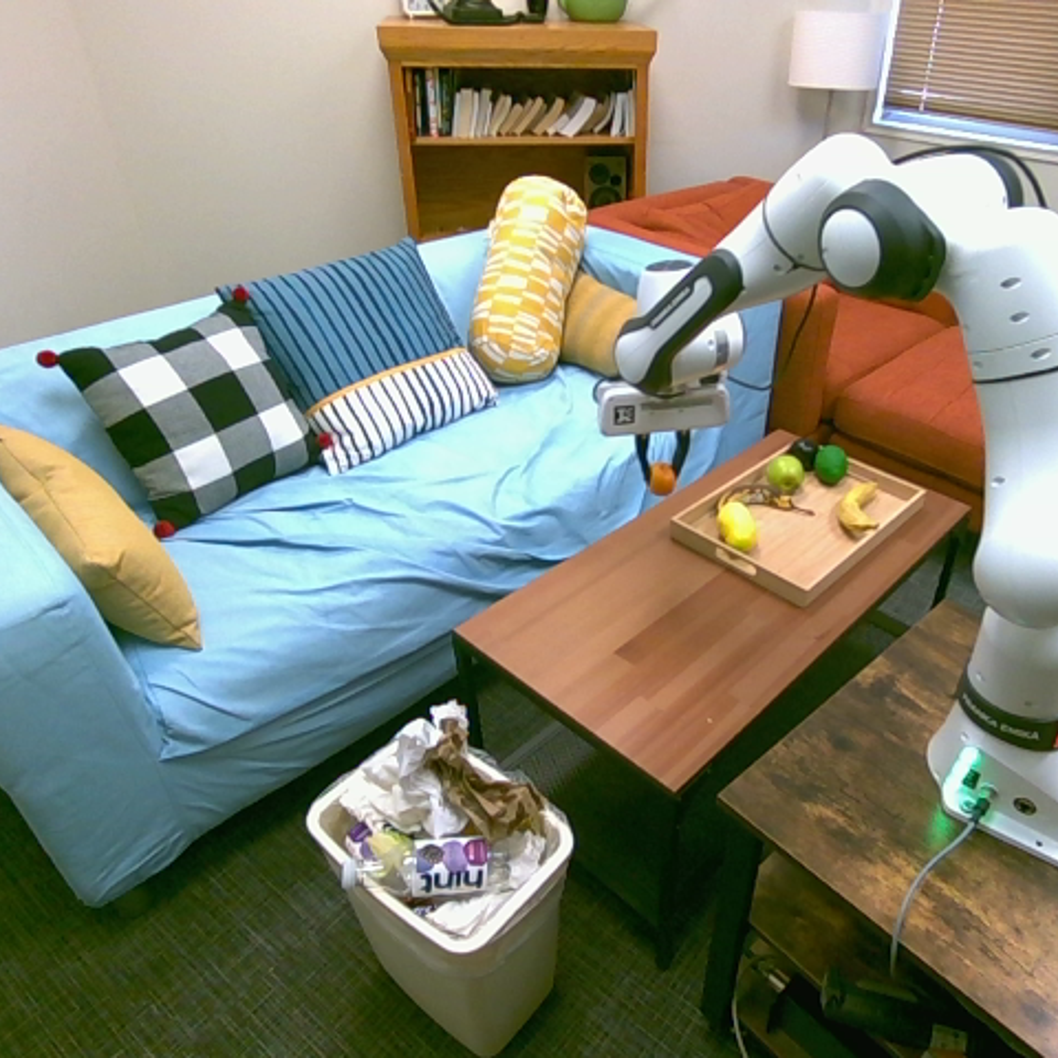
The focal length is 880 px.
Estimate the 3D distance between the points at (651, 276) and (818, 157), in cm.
34.0
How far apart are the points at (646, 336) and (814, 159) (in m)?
0.294
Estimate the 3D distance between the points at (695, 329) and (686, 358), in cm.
8.5
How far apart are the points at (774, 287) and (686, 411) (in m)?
0.358
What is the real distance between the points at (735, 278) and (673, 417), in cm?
36.8
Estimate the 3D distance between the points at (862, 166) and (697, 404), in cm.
49.8
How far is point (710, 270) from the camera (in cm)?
97.6
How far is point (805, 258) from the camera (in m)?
0.924
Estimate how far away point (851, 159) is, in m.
0.855
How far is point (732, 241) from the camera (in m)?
0.967
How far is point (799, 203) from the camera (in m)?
0.886
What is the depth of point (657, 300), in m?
1.175
